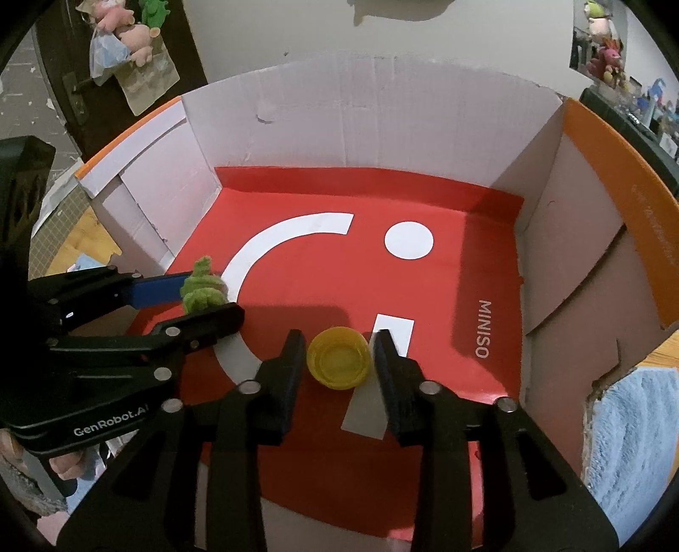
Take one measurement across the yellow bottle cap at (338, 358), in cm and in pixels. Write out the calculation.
True size ≈ 3.1 cm
Edge pixels: (330, 327), (346, 390)
Size in the image = √((346 - 330)² + (390 - 327)²) = 65 px
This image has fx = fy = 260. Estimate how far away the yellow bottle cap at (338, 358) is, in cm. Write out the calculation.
Depth = focal length × true size / size in the image = 260 × 3.1 / 65 = 12.4 cm
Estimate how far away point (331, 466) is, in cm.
9.5
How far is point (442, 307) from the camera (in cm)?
13.7
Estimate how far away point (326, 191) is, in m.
0.200
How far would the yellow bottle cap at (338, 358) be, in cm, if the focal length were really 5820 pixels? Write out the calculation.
Depth = focal length × true size / size in the image = 5820 × 3.1 / 65 = 277.6 cm
